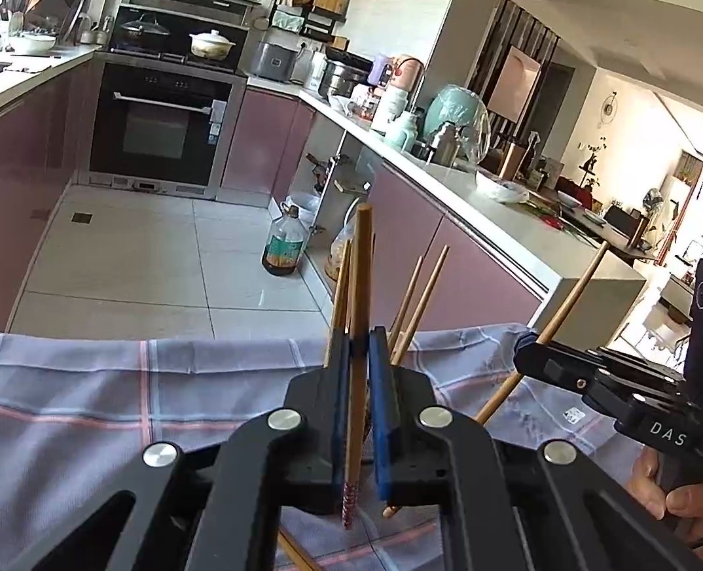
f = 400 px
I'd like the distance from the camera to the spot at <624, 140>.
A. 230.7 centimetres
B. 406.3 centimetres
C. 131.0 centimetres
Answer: B.
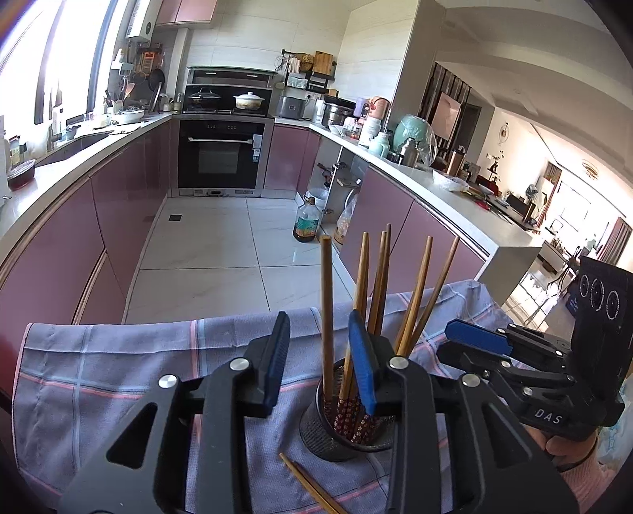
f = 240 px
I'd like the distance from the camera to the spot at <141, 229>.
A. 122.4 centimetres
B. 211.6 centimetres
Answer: A.
